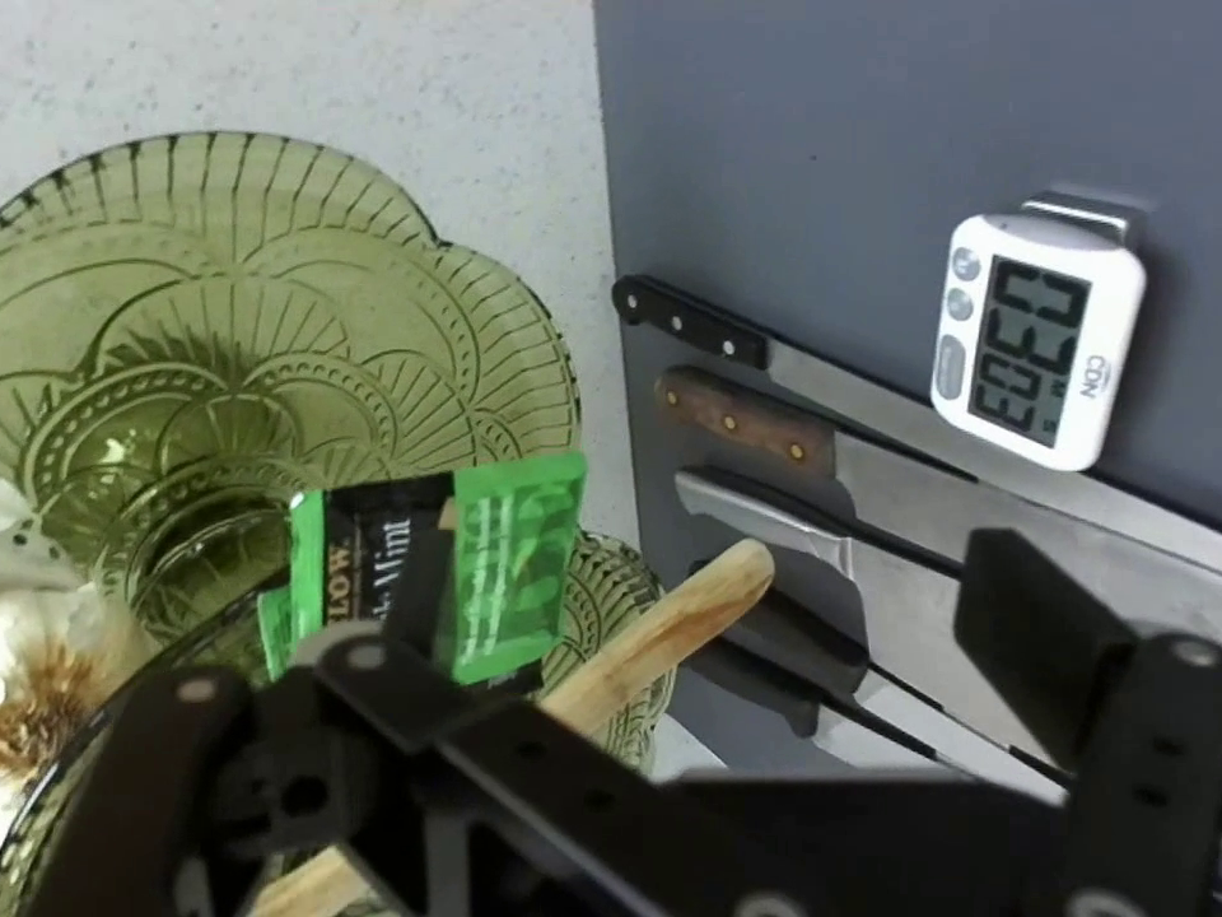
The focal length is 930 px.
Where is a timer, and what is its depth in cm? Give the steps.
Pixel: (1044, 278)
Edges: (999, 446), (1059, 220)
Size in the image = √((1059 - 999)² + (446 - 220)²) = 234 px
True size ≈ 8.1 cm
Distance from the camera = focal length · true size / size in the image = 930 · 8.1 / 234 = 32.2 cm
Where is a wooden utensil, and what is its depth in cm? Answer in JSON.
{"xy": [699, 609], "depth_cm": 29.6}
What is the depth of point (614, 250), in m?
0.526
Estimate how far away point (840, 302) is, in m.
0.404
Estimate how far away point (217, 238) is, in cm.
29.3
